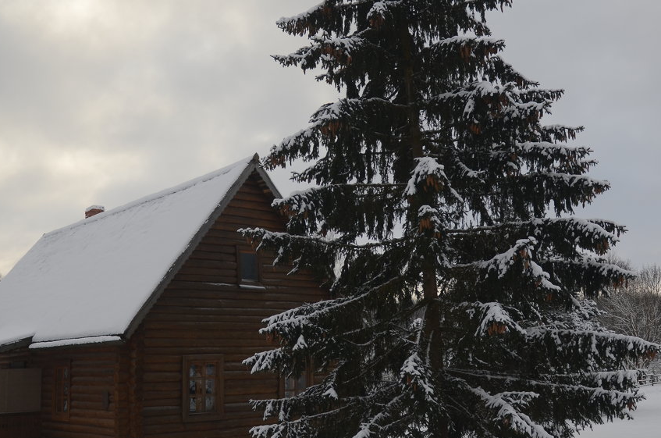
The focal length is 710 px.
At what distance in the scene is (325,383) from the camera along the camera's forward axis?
13.6m

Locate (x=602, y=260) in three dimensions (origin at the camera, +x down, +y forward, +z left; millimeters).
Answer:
(768, 13179, -5079)

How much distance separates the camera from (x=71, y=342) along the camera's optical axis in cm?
1700

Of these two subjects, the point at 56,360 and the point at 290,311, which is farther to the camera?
the point at 56,360

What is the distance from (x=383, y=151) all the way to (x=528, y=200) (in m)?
3.17

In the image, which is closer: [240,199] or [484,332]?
[484,332]

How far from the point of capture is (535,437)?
11.6 m

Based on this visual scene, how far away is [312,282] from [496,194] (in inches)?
313

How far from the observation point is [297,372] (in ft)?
45.3

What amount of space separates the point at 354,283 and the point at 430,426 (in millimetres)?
3110

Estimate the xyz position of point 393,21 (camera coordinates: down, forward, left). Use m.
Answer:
(-4.02, 14.26, -1.29)

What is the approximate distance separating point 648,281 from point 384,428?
203 feet

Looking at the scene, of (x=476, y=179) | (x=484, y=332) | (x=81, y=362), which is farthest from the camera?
(x=81, y=362)

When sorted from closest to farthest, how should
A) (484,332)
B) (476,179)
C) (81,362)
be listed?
(484,332) < (476,179) < (81,362)

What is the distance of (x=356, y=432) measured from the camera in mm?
13185

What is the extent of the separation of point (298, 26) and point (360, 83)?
1.83m

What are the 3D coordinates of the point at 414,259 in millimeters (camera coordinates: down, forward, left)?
(753, 13188, -1572)

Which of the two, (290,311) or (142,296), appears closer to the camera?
(290,311)

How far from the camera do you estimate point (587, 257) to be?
1333 centimetres

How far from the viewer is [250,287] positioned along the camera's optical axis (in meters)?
19.1

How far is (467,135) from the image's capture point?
46.4ft

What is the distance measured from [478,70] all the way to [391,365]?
20.4 ft

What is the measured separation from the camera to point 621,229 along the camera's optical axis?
13215 mm
